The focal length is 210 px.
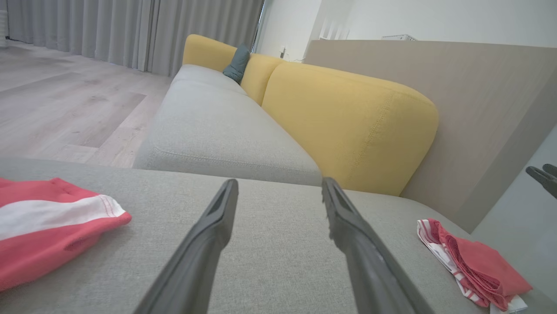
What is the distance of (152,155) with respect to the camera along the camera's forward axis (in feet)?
1.71

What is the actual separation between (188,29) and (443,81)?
338.4 centimetres

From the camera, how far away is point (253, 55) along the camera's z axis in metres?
2.15

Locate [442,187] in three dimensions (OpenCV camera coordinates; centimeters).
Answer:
(57.2, 7.3, 72.7)

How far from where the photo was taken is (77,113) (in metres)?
1.25

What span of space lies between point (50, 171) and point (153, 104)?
1.80 m

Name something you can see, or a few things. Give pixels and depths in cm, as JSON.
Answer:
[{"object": "beige panel", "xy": [479, 108], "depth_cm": 65.4}, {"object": "yellow back cushion", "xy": [347, 121], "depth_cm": 72.2}]

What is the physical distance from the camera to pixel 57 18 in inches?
95.95

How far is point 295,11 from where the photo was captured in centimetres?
203.9

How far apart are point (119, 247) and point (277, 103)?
47.15 inches

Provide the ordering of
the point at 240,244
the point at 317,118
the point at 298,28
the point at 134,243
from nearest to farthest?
the point at 134,243 < the point at 240,244 < the point at 317,118 < the point at 298,28

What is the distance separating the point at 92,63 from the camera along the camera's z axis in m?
2.53

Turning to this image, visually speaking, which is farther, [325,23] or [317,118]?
[325,23]

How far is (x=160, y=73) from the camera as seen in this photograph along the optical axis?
3.12 m

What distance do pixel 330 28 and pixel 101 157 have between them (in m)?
1.81

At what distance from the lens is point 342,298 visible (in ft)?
0.80

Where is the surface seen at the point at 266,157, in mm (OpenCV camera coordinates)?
(-35, -26, 647)

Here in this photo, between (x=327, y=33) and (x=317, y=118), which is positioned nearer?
(x=317, y=118)
